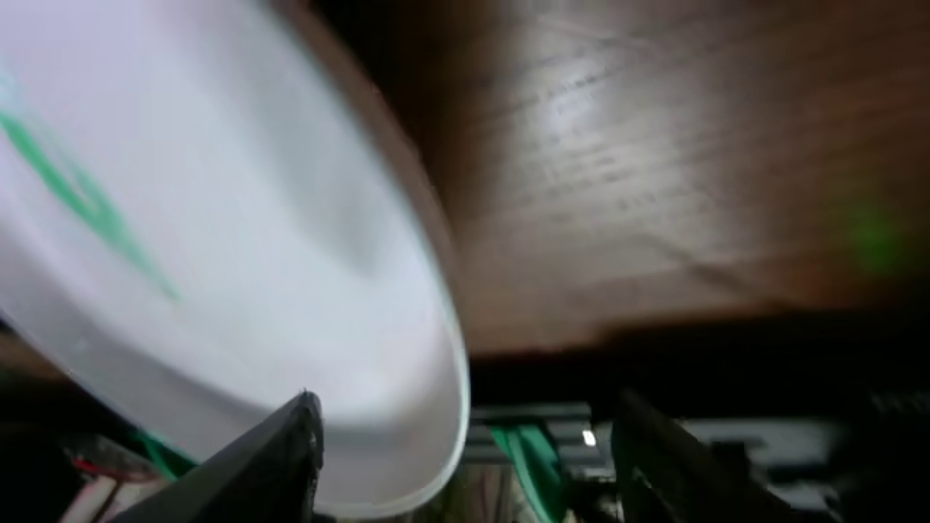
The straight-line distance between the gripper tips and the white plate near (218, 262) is 11.7 centimeters.
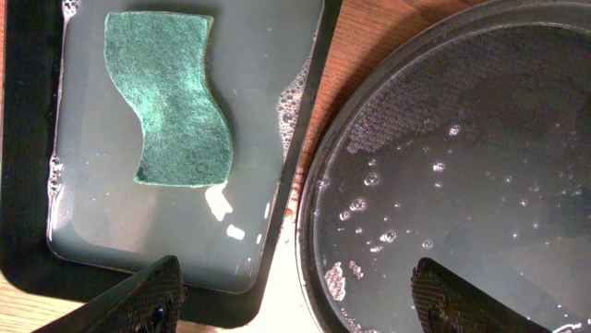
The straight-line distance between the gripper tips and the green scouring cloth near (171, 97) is 15.5 centimeters.
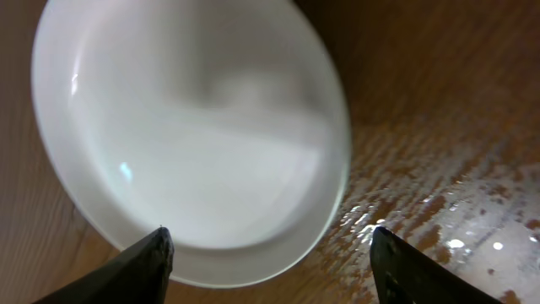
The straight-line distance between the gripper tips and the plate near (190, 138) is 10.1 centimeters.
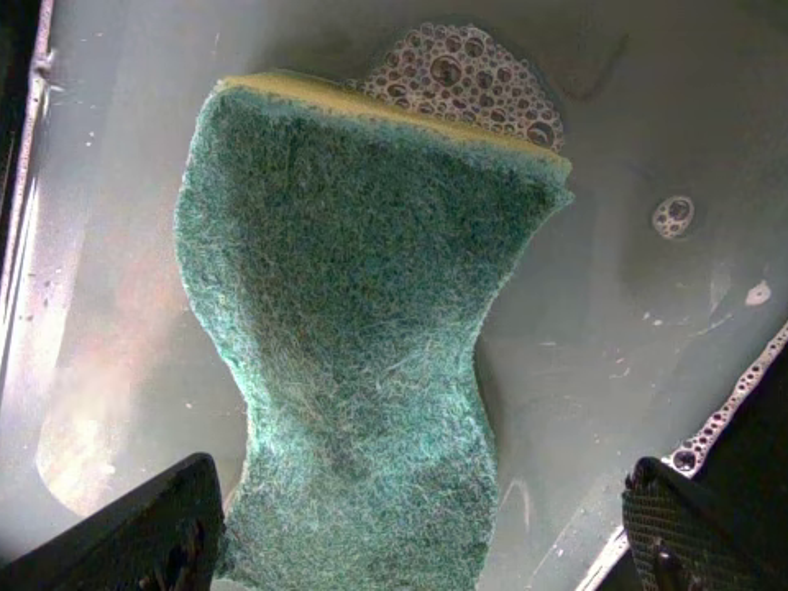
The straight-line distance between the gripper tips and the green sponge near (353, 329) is 3.1 centimeters.
